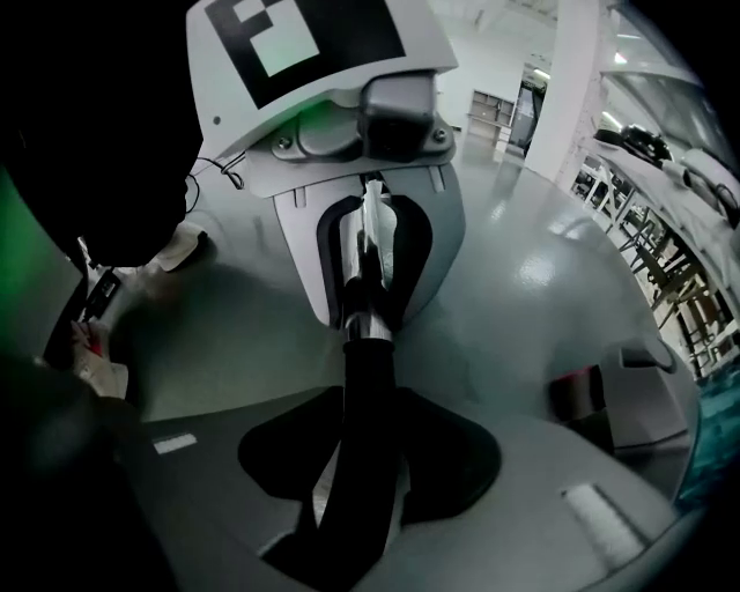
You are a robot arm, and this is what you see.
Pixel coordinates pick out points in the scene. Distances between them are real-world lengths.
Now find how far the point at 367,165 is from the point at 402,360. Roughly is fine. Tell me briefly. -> Straight line: 131 millimeters.
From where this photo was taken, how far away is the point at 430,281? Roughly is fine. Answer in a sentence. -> The camera is 117 millimeters from the point at 430,281.
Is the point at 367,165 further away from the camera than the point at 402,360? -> no
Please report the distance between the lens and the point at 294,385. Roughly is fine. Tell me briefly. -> Roughly 116 millimeters.
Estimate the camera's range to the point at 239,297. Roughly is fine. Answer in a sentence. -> The depth is 165 millimeters.
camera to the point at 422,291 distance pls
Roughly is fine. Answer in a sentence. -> Its depth is about 120 millimeters.
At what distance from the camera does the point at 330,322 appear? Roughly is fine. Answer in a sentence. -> Its depth is about 129 millimeters.
